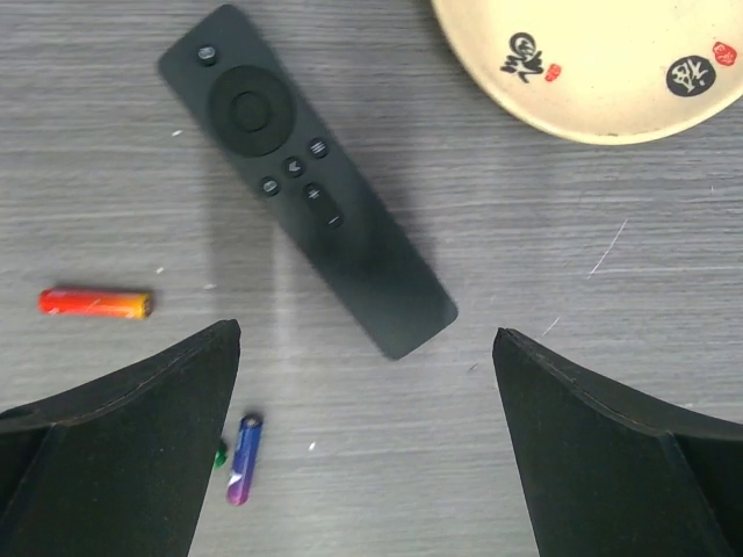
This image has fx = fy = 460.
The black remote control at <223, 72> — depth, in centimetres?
About 16.5 centimetres

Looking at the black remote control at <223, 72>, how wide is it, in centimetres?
About 3.7 centimetres

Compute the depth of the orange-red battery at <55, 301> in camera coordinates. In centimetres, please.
About 18.5 centimetres

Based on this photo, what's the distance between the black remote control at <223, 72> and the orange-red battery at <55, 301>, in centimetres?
About 11.5 centimetres

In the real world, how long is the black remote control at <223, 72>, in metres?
About 0.150 metres

